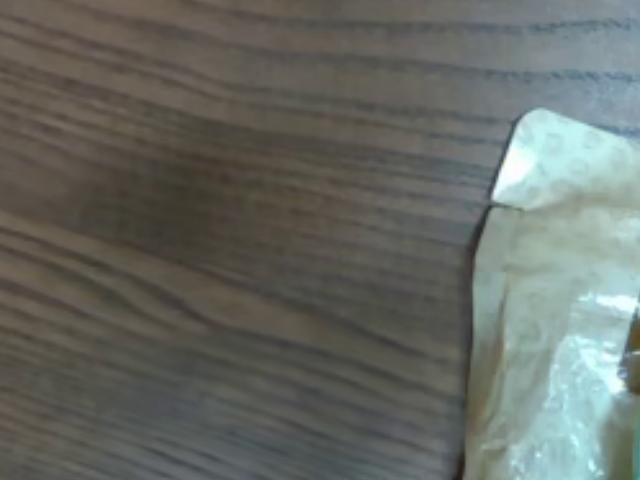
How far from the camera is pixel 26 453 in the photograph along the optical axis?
25.6 cm

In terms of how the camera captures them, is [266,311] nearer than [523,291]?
No

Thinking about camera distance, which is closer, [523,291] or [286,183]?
[523,291]

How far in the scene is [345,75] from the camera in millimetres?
226

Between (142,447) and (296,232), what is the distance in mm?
80

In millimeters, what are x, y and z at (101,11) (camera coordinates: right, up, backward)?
(-57, 60, -234)

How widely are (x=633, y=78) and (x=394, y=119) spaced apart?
0.212ft

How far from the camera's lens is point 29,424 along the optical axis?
25.5 centimetres

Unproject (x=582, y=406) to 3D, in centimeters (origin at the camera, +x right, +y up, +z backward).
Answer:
(6.6, -4.2, -20.1)

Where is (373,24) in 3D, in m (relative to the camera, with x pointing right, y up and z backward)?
(0.015, 0.057, -0.223)

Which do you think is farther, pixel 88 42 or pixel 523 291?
pixel 88 42

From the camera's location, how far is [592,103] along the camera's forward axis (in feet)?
0.715

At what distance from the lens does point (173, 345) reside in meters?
0.245

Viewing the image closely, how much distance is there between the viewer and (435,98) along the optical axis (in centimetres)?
22.4

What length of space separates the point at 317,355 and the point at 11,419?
0.305 ft

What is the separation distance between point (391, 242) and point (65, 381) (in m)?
0.103

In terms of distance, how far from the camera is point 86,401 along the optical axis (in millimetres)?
251

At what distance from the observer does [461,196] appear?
0.227 m

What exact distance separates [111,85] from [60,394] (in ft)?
0.295

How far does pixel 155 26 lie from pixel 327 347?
0.098m

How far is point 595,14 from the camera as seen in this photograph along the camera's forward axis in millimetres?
215
